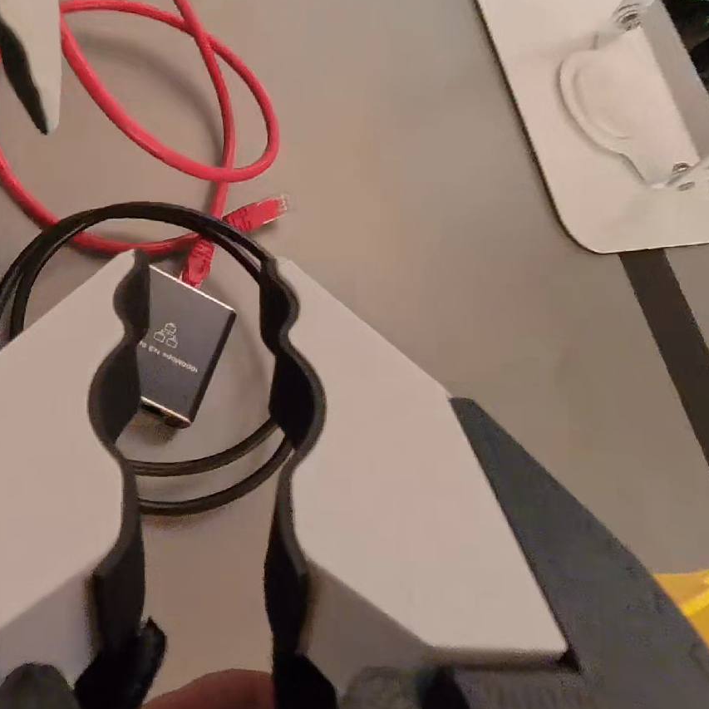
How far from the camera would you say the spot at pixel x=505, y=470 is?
8.9 cm.
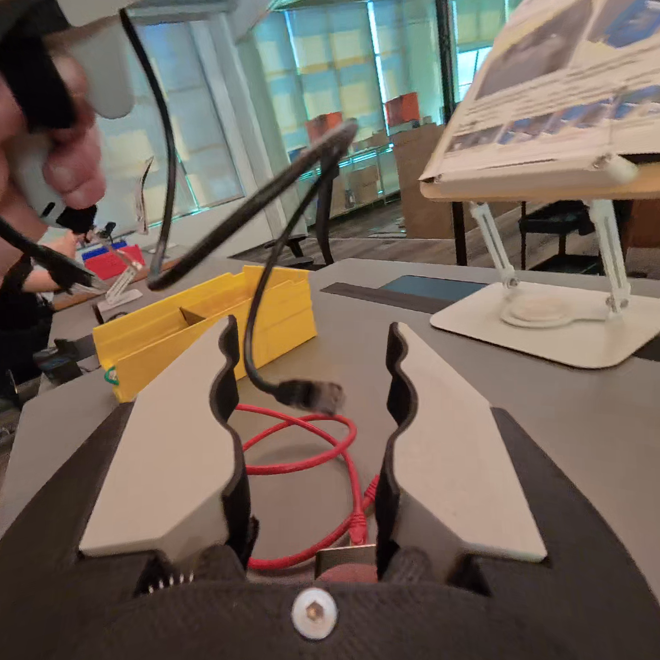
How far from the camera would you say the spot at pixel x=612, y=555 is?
6.0 cm.
